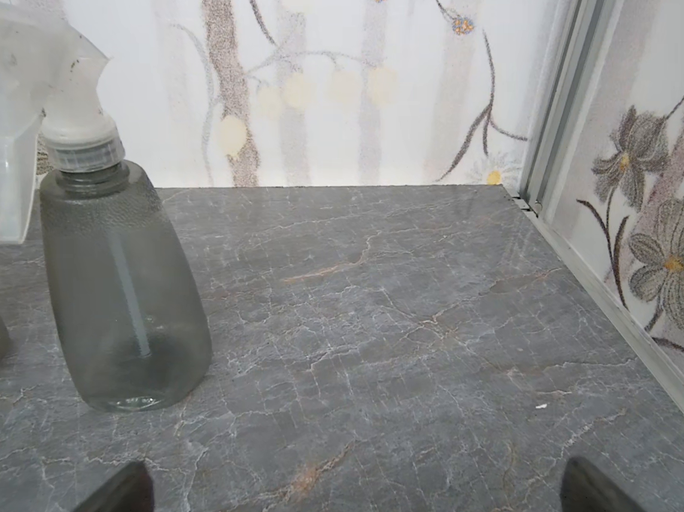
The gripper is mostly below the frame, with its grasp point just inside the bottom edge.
In the wrist camera image, the vertical offset of the whitish nozzle at (15, 71) from the gripper's pointing line is 7.9cm up.
The lateral correction needed for the whitish nozzle at (15, 71) is to the left.
Depth-wise, along the approach, the whitish nozzle at (15, 71) lies in front of the fingers by 8.7cm.
